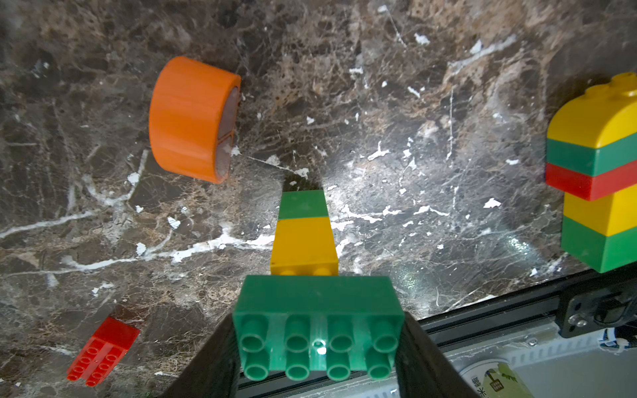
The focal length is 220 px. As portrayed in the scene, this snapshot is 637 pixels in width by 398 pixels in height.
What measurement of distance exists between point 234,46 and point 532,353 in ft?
1.401

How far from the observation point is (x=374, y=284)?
0.091 meters

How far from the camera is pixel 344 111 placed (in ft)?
0.485

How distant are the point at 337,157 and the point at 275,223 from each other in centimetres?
6.9

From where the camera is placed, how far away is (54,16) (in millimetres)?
119

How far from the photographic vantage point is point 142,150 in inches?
5.90

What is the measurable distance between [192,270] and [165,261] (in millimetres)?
22

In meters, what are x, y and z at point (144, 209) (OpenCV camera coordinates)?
(-0.129, 0.007, 0.167)

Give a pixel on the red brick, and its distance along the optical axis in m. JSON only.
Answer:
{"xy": [103, 352], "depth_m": 0.202}

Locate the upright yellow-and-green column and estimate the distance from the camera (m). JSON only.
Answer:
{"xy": [303, 237], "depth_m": 0.120}

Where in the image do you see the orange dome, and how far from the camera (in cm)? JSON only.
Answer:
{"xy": [189, 120], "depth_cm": 11.0}

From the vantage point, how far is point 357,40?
0.132 meters

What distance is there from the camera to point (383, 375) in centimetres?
8.3

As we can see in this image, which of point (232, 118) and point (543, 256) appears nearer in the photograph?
point (232, 118)

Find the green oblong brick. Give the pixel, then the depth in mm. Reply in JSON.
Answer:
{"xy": [317, 331], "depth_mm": 81}

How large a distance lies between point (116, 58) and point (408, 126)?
18.3 cm

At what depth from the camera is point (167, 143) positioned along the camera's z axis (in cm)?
11.3

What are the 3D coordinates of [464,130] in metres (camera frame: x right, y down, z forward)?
(0.106, -0.046, 0.158)

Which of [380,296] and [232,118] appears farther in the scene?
[232,118]

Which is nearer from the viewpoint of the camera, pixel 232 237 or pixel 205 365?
pixel 205 365

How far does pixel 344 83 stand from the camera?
0.462 ft
